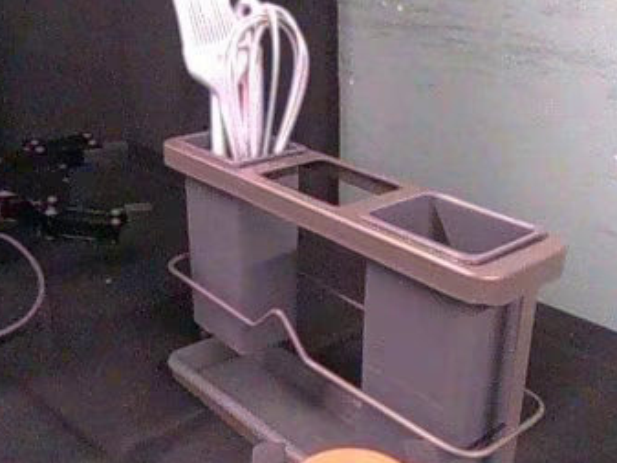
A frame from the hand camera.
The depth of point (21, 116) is 90.1 centimeters.
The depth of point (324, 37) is 101.5 centimeters.
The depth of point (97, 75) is 93.6 centimeters.
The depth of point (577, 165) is 83.6 centimeters.
